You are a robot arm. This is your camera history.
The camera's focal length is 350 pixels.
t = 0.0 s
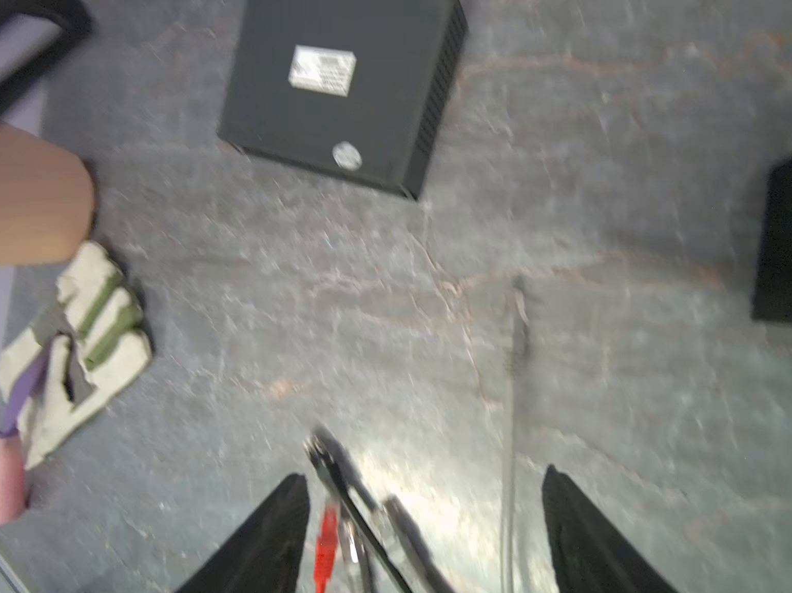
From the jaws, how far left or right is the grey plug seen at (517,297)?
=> With respect to the gripper tips, the lateral displacement of the grey plug seen at (517,297) is 2.2 inches to the right.
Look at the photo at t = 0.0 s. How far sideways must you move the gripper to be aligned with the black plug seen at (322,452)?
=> I need to move sideways to line up with the black plug seen at (322,452), and the move is 2.7 inches to the left.
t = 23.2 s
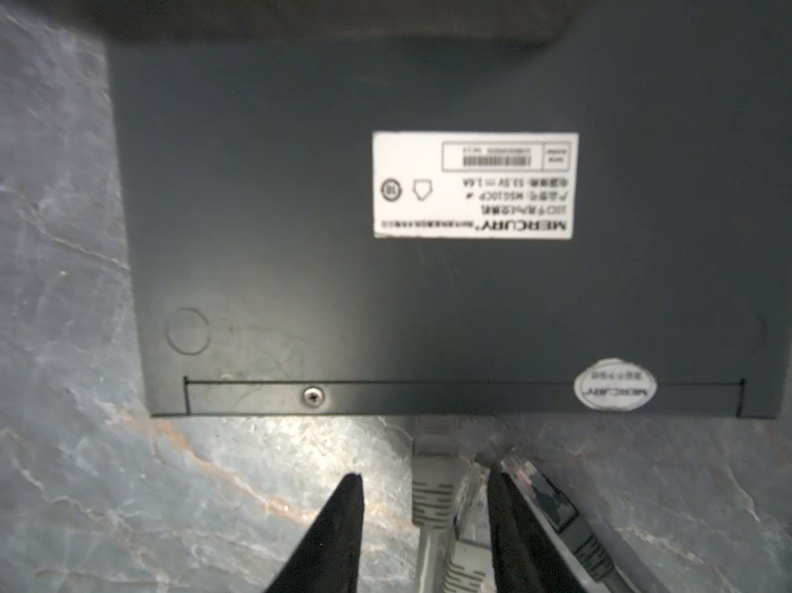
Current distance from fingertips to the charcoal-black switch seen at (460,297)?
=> The charcoal-black switch seen at (460,297) lies roughly 2.1 inches from the fingertips.
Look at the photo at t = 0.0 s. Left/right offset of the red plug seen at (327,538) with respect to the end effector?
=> Seen from the wrist camera, the red plug seen at (327,538) is offset from the fingertips by 2.4 inches to the left.
